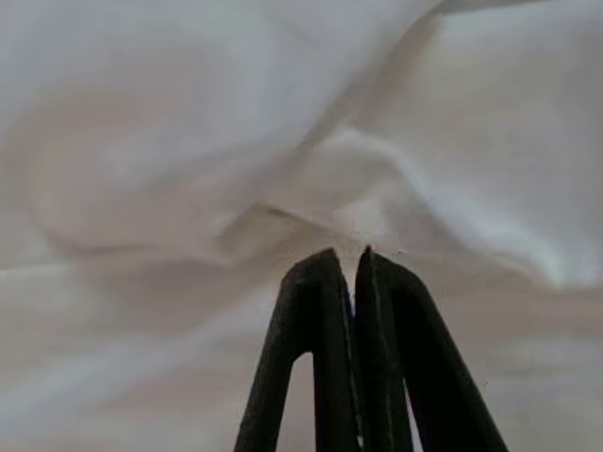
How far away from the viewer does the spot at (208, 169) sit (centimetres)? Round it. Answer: ~14 cm.
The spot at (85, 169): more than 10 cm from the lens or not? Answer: Yes.
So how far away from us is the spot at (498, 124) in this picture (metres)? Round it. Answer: ~0.14 m.
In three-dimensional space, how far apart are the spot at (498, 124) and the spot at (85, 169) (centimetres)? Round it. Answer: ~7 cm.
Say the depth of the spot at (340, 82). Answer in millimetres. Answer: ~133 mm.
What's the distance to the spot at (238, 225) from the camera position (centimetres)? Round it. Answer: ~14 cm.
